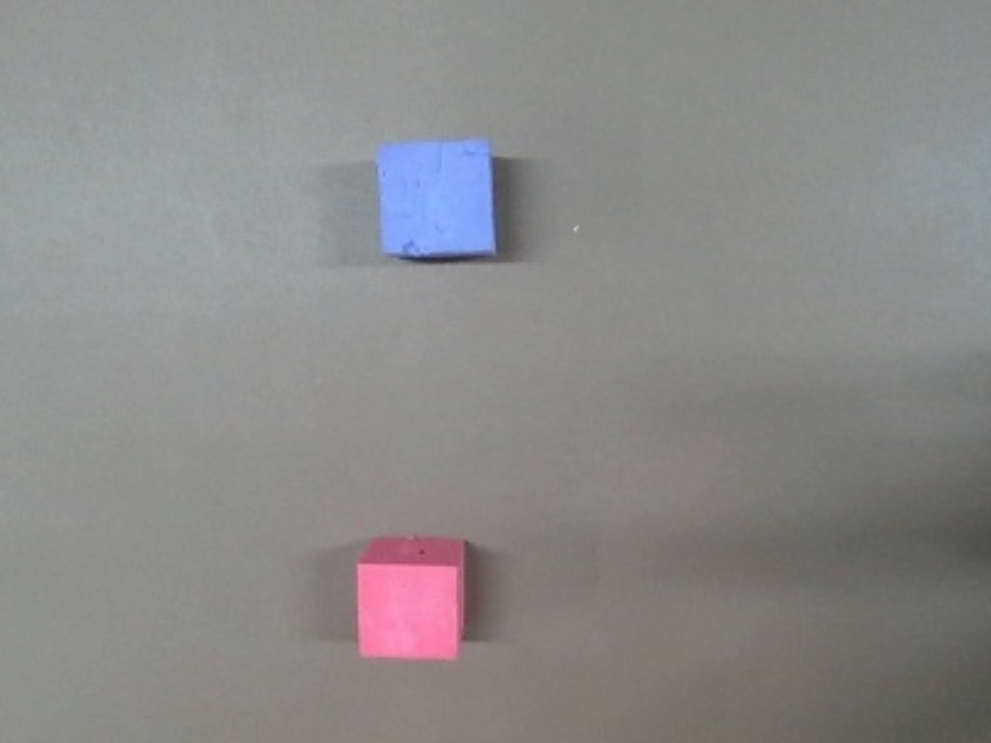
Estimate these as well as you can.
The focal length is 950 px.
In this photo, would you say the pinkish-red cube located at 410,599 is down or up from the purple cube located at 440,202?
down
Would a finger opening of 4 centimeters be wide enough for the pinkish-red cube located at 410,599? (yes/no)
no
